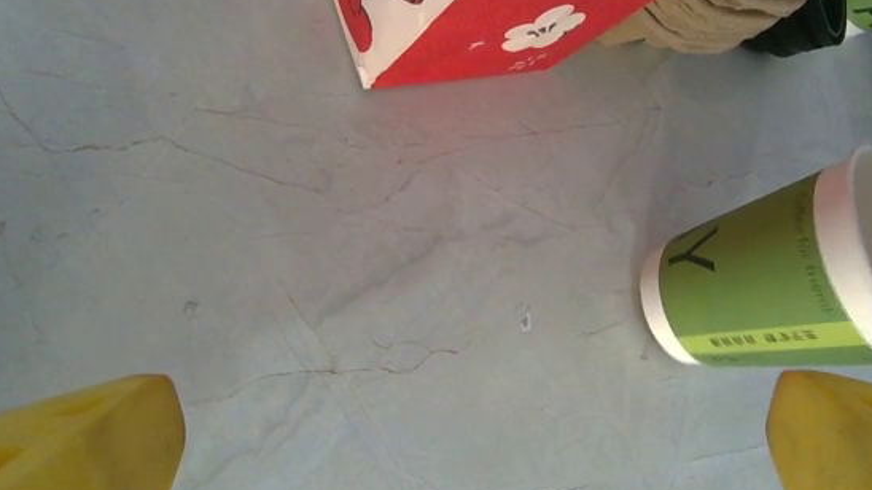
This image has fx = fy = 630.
Should the hand be moved left or right to match up with the lidless green cup @ (783,280)?
right

Measured only along the gripper's pointing direction, how far away from the fingertips is the lidless green cup @ (783,280)? Measure in centimetres.
12.5 centimetres

